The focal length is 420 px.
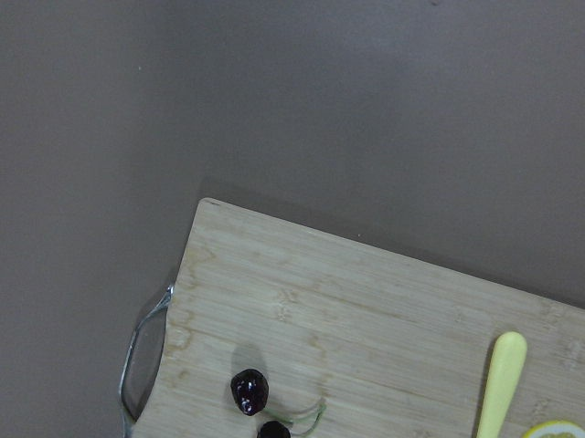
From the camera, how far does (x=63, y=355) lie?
292 mm

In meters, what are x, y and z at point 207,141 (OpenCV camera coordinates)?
(-0.058, -0.051, 0.285)

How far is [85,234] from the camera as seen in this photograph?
0.287 meters

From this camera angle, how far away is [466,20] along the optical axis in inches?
11.14

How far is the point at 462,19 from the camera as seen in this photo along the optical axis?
0.283m

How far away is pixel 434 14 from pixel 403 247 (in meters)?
0.159

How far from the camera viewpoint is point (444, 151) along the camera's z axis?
0.289 m

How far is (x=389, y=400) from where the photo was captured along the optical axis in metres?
0.283

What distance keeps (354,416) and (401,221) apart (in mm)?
136

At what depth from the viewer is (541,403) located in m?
0.285

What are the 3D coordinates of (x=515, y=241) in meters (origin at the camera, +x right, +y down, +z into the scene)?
(0.155, 0.017, 0.294)

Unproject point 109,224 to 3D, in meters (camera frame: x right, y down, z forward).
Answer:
(-0.125, 0.005, 0.287)

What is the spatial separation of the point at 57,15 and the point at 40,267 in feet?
0.554

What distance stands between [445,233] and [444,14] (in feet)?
0.484

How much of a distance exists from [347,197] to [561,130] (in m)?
0.154

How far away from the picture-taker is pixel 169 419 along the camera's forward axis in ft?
0.921

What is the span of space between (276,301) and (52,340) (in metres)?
0.158

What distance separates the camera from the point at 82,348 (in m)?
0.292
